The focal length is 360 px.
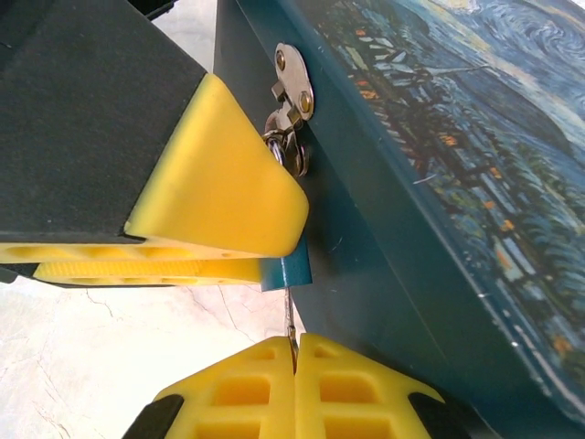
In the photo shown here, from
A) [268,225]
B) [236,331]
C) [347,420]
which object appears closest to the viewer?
[347,420]

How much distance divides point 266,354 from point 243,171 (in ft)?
0.135

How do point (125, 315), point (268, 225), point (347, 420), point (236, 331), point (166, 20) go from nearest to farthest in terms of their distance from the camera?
point (347, 420)
point (268, 225)
point (236, 331)
point (125, 315)
point (166, 20)

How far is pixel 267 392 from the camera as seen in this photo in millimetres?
71

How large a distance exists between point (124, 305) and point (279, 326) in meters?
0.105

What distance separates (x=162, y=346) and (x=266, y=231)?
0.529ft

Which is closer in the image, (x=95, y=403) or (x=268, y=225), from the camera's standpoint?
(x=268, y=225)

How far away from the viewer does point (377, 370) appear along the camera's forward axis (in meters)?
0.071

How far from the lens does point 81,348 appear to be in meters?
0.225

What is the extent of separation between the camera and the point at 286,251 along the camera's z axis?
87mm

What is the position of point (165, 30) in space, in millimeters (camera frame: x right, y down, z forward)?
(-112, -174, 326)

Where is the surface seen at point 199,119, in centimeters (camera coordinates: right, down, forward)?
(-1.7, -1.9, 6.9)

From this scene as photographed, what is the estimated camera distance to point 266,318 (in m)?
0.194

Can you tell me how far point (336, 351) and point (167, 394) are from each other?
36 mm

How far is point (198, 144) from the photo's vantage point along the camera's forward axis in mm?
68

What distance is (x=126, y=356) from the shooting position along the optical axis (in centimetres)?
21.3

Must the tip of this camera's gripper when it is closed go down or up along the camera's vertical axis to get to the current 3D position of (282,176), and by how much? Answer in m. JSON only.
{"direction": "up", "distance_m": 0.046}

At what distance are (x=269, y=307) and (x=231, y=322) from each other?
0.023m

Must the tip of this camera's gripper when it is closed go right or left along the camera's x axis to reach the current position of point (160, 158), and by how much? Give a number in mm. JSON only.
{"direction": "left", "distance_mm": 25}

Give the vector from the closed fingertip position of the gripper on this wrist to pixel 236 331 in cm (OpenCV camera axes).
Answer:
(-3.0, 2.6, 10.4)

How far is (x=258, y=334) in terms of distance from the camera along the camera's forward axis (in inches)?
7.59

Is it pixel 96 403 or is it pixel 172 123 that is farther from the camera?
pixel 96 403

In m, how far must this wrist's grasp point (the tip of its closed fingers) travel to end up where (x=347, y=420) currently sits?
0.036

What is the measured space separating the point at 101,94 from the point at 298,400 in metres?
0.062

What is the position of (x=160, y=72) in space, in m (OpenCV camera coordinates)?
(-0.024, -0.028, 0.067)

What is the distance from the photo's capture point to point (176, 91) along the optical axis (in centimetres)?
6.9
